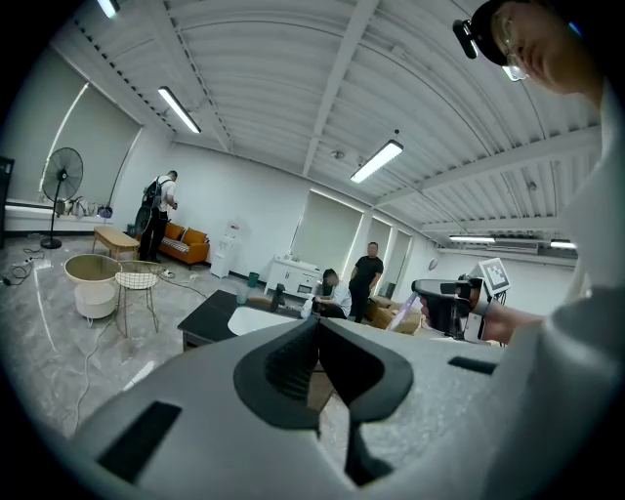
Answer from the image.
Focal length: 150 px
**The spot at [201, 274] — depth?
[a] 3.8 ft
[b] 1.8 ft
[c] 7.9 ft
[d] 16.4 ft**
c

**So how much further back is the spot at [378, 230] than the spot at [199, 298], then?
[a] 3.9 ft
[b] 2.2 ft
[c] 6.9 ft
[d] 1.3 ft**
c

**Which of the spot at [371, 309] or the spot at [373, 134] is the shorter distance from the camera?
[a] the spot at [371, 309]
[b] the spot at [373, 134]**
b

